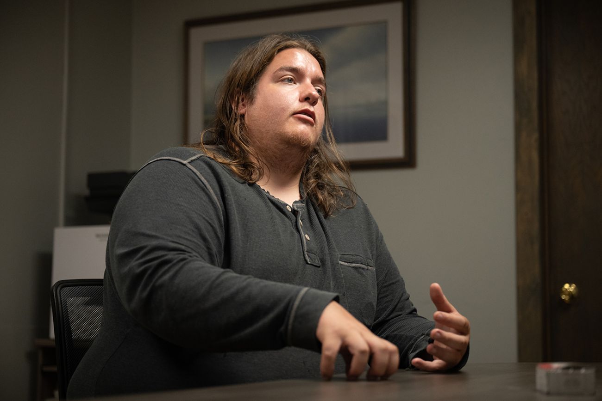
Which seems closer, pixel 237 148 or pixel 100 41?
pixel 237 148

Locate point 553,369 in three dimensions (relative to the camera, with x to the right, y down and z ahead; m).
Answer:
(0.33, 0.22, 0.87)

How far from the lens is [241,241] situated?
1360 millimetres

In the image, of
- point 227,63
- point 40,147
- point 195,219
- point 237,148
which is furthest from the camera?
point 227,63

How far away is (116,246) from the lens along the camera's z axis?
1179 mm

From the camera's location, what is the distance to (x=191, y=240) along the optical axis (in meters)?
1.18

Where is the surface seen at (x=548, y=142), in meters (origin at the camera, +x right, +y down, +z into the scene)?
(1.15, -0.27, 3.08)

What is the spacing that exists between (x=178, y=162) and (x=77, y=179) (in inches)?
81.8

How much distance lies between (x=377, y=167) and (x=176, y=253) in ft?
7.43

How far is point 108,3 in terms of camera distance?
11.8ft

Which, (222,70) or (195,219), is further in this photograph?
(222,70)

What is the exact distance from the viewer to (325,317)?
947mm

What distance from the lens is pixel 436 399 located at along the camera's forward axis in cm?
80

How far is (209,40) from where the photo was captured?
11.9 feet

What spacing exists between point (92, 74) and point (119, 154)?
461 millimetres

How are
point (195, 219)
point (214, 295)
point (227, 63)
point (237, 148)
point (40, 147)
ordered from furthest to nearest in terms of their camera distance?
point (227, 63) > point (40, 147) > point (237, 148) > point (195, 219) > point (214, 295)

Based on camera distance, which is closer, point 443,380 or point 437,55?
point 443,380

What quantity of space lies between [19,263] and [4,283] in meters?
0.11

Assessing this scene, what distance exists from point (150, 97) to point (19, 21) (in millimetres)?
945

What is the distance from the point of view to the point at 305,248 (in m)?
1.48

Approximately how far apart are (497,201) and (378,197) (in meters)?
0.57

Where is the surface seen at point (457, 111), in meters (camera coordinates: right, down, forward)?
(0.75, -0.43, 3.20)

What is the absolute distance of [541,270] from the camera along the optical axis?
118 inches
